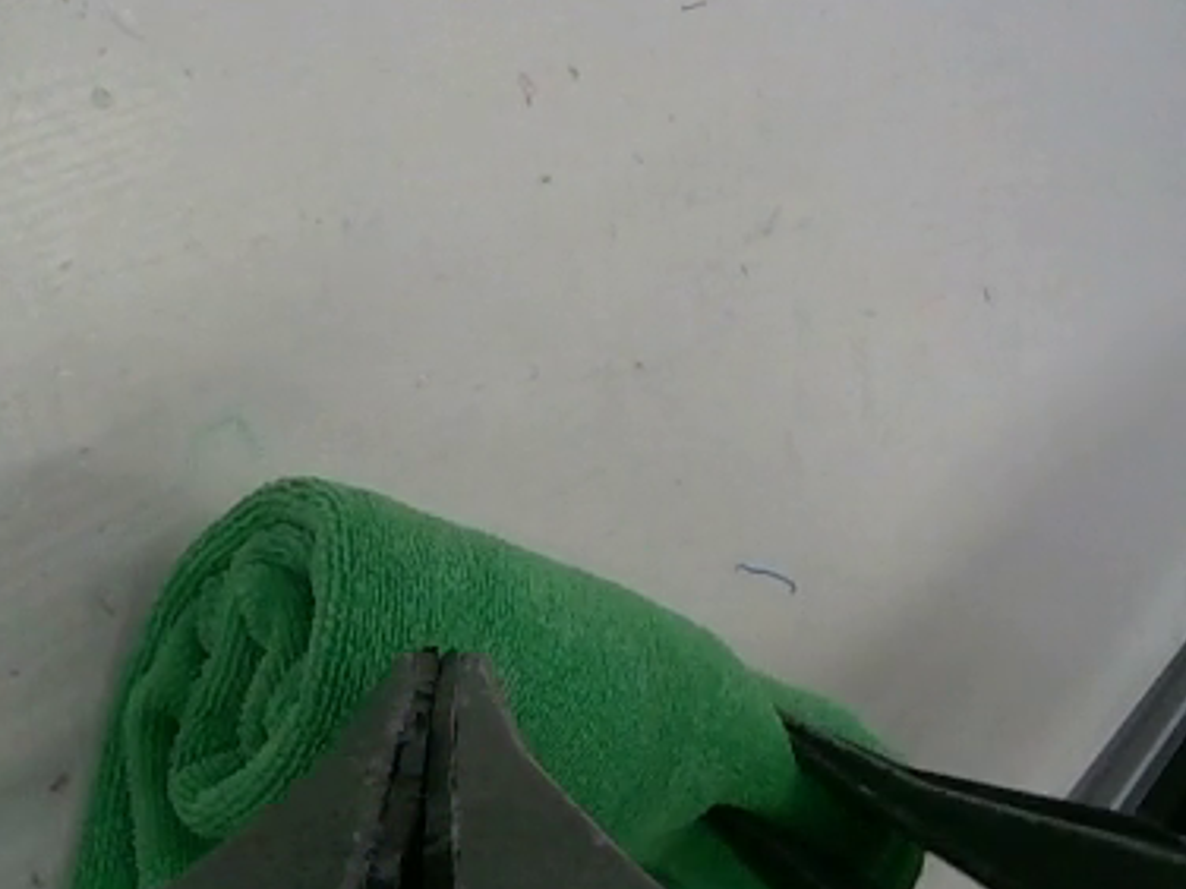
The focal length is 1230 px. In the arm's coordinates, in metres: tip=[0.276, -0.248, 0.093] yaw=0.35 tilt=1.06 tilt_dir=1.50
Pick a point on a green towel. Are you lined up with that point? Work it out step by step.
Green towel: pixel (291, 606)
Spot straight below the gripper: (314, 646)
Offset right in the picture ≈ -0.001 m
Offset up in the picture ≈ 0.006 m
Picture right, in the arm's axes = (cos(yaw), sin(yaw)) = (cos(0.35), sin(0.35)) = (0.939, 0.343)
Picture up, in the arm's axes = (-sin(yaw), cos(yaw)) = (-0.343, 0.939)
Move = offset right × picture right + offset up × picture up = -0.001 × (0.939, 0.343) + 0.006 × (-0.343, 0.939) = (-0.003, 0.005) m
New position = tip + move = (0.276, -0.248) + (-0.003, 0.005) = (0.273, -0.243) m
Distance to move = √((-0.003)² + 0.005²) = 0.006 m
Lined up (within 0.02 m)? 0.006 < 0.02, so yes
